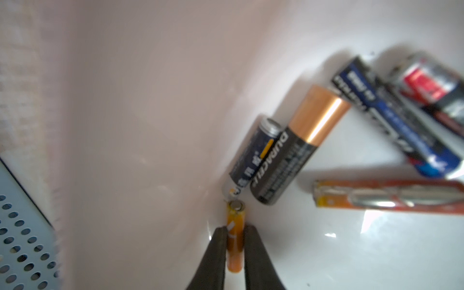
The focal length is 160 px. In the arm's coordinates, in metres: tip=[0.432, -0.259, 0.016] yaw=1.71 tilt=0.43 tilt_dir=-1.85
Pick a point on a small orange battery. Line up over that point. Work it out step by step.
Small orange battery: pixel (235, 242)
Where the gripper would land: (233, 235)
Error right in the image ≈ 0.005 m
Error up in the image ≈ 0.004 m
Image right, in the arm's axes = (cos(yaw), sin(yaw)) = (cos(1.71), sin(1.71)) = (-0.139, 0.990)
Image up, in the arm's axes = (-sin(yaw), cos(yaw)) = (-0.990, -0.139)
Move = error right × image right + error up × image up = 0.005 × (-0.139, 0.990) + 0.004 × (-0.990, -0.139) = (-0.005, 0.004) m
Goal = tip + move = (0.432, -0.259) + (-0.005, 0.004) = (0.427, -0.255) m
Length of the move = √((-0.005)² + 0.004²) = 0.006 m
Lined up before the move (within 0.02 m)? 0.006 < 0.02, so yes
